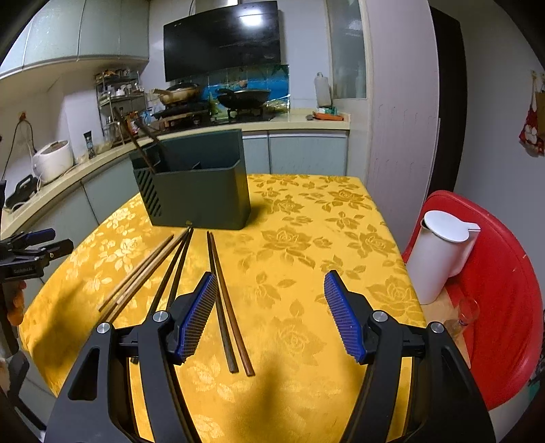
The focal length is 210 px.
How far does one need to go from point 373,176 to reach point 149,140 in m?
1.15

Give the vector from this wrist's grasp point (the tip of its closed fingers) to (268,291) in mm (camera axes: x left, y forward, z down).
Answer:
(4, 119, 47)

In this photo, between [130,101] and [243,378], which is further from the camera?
[130,101]

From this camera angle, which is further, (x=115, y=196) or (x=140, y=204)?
(x=115, y=196)

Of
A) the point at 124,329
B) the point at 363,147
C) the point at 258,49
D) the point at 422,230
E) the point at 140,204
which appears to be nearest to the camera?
the point at 124,329

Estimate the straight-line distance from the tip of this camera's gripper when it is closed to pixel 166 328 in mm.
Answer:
75

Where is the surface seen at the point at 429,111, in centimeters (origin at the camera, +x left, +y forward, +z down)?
(-60.3, 53.6, -42.6)

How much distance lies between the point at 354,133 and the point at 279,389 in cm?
92.8

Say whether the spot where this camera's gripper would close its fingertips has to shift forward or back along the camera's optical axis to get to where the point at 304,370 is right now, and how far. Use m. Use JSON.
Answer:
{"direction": "forward", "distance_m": 0.031}

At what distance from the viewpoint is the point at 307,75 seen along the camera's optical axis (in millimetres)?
1183

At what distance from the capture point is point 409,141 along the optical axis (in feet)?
2.04

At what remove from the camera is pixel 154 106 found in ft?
4.27

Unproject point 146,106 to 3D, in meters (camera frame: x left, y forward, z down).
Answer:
(1.040, 1.325, -0.983)

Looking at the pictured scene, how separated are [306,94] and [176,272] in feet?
4.75

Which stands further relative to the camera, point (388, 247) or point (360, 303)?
point (388, 247)

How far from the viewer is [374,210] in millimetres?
392

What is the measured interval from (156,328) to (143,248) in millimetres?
327

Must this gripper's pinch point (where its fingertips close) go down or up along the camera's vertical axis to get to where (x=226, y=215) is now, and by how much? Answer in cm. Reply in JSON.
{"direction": "up", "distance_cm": 5.0}

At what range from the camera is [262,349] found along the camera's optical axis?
18.4 cm

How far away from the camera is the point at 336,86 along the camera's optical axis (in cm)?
109.8

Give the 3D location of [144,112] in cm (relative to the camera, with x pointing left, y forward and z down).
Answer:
(99.2, 125.7, -87.4)

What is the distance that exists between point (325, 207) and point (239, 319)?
0.931 feet

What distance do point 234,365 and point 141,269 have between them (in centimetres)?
21.2

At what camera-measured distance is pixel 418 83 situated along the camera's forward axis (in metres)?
0.49

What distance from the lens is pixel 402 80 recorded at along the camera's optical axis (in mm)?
501

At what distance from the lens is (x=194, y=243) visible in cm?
33.8

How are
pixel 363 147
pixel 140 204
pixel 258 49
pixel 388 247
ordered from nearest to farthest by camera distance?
pixel 388 247 < pixel 140 204 < pixel 363 147 < pixel 258 49
